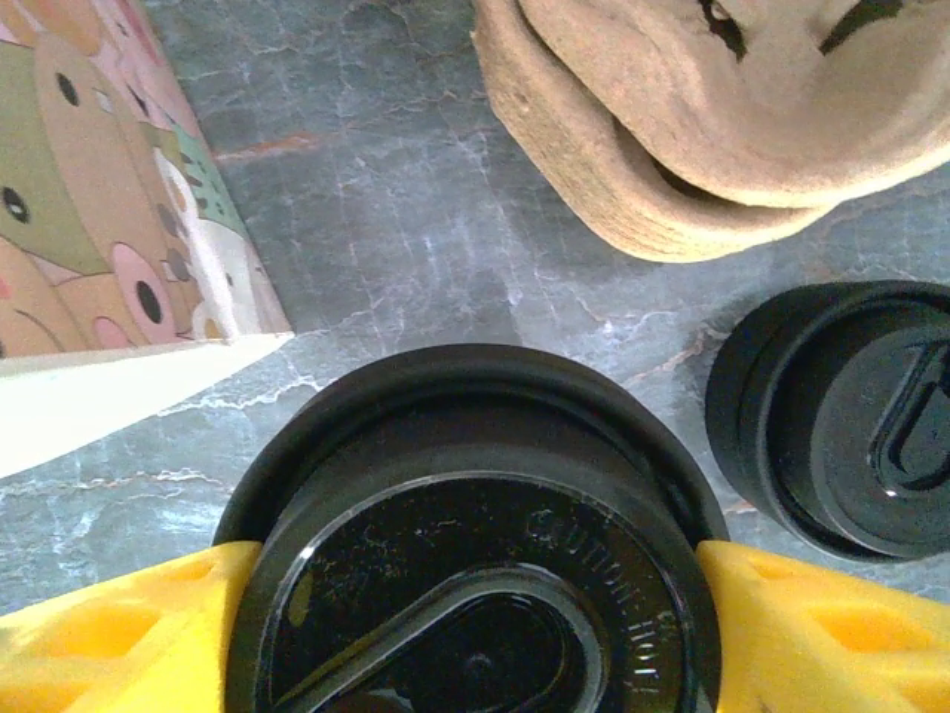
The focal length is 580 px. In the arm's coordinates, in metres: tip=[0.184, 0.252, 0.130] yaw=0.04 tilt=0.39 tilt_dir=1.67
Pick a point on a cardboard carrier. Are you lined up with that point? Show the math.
Cardboard carrier: pixel (698, 104)
Spot straight below the gripper: (483, 570)
Gap right in the image ≈ 0.041 m
Gap up in the image ≈ 0.082 m
Image right, in the arm's axes = (cos(yaw), sin(yaw)) = (cos(0.04), sin(0.04)) = (0.999, 0.040)
Image up, in the arm's axes = (-sin(yaw), cos(yaw)) = (-0.040, 0.999)
Move = gap right × image right + gap up × image up = 0.041 × (0.999, 0.040) + 0.082 × (-0.040, 0.999) = (0.038, 0.084) m
New position = tip + move = (0.184, 0.252) + (0.038, 0.084) = (0.222, 0.336) m
Length of the move = √(0.038² + 0.084²) = 0.092 m
Lined up (within 0.02 m)? 0.092 ≥ 0.02, so no
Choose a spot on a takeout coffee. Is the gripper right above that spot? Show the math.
Takeout coffee: pixel (475, 520)
Spot straight below the gripper: (483, 570)
Gap right in the image ≈ 0.000 m
Gap up in the image ≈ 0.014 m
Image right, in the arm's axes = (cos(yaw), sin(yaw)) = (cos(0.04), sin(0.04)) = (0.999, 0.040)
Image up, in the arm's axes = (-sin(yaw), cos(yaw)) = (-0.040, 0.999)
Move = gap right × image right + gap up × image up = 0.000 × (0.999, 0.040) + 0.014 × (-0.040, 0.999) = (-0.001, 0.014) m
New position = tip + move = (0.184, 0.252) + (-0.001, 0.014) = (0.183, 0.266) m
Length of the move = √((-0.001)² + 0.014²) = 0.014 m
Lined up (within 0.02 m)? 0.014 < 0.02, so yes
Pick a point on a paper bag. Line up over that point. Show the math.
Paper bag: pixel (104, 223)
Spot straight below the gripper: (483, 570)
Gap right in the image ≈ -0.072 m
Gap up in the image ≈ 0.059 m
Image right, in the arm's axes = (cos(yaw), sin(yaw)) = (cos(0.04), sin(0.04)) = (0.999, 0.040)
Image up, in the arm's axes = (-sin(yaw), cos(yaw)) = (-0.040, 0.999)
Move = gap right × image right + gap up × image up = -0.072 × (0.999, 0.040) + 0.059 × (-0.040, 0.999) = (-0.074, 0.056) m
New position = tip + move = (0.184, 0.252) + (-0.074, 0.056) = (0.110, 0.308) m
Length of the move = √((-0.074)² + 0.056²) = 0.093 m
Lined up before the move (within 0.02 m)? 0.093 ≥ 0.02, so no
